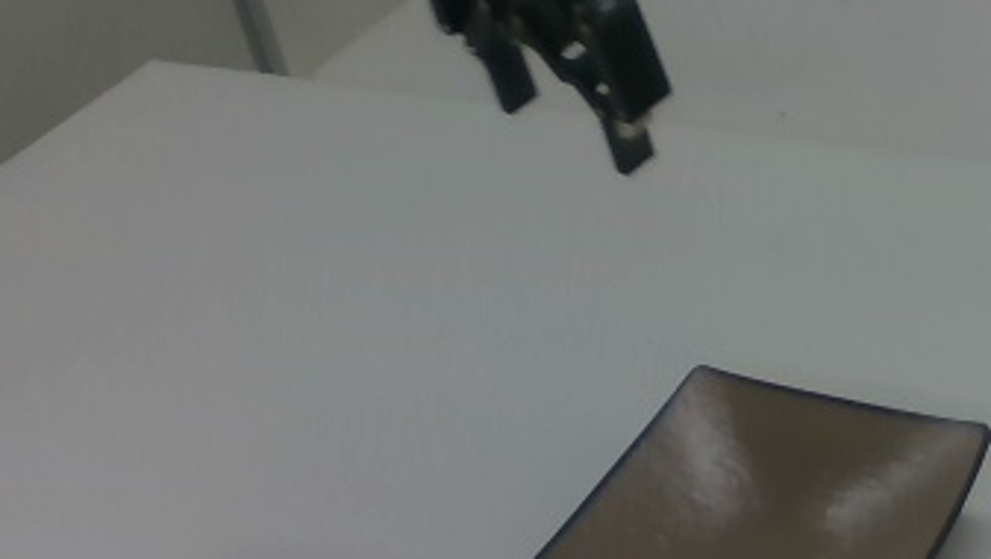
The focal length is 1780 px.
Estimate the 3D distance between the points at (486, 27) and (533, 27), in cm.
4.6
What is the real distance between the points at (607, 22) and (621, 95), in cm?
3.6
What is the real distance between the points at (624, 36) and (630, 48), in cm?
0.6
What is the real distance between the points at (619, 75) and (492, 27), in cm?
10.3
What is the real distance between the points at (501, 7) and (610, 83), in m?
0.075
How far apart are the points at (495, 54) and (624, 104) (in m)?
0.119
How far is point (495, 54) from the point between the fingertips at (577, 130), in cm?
5.7
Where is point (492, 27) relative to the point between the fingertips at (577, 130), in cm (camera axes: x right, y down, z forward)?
-4.0, -5.0, -2.3
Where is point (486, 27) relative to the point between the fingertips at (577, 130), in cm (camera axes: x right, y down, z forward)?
-4.1, -4.8, -3.9
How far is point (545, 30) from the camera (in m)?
0.831
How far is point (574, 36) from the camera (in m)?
0.840
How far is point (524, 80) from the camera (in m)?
0.926
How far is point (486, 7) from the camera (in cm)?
84.3
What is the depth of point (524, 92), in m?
0.929
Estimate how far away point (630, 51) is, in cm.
80.9
